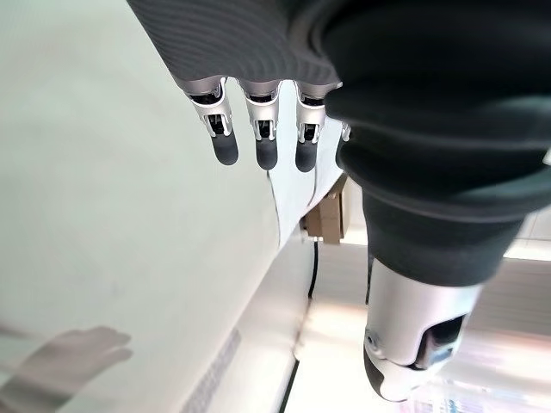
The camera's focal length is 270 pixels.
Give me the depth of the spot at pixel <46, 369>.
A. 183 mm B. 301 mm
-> B
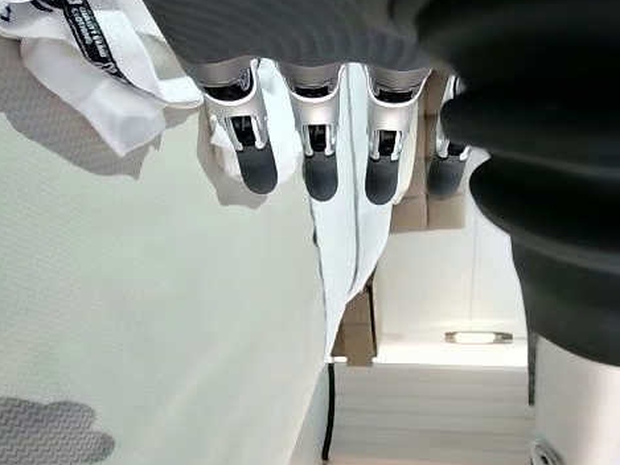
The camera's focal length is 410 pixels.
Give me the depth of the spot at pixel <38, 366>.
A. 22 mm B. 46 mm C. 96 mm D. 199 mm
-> D
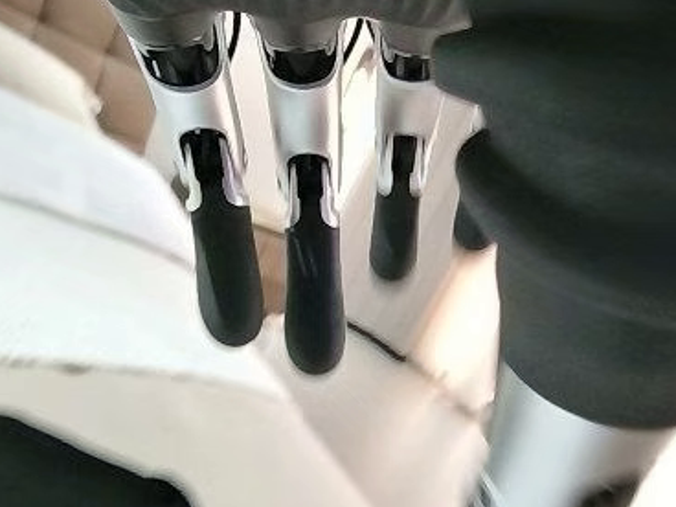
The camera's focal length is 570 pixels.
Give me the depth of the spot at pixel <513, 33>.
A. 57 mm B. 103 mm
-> A
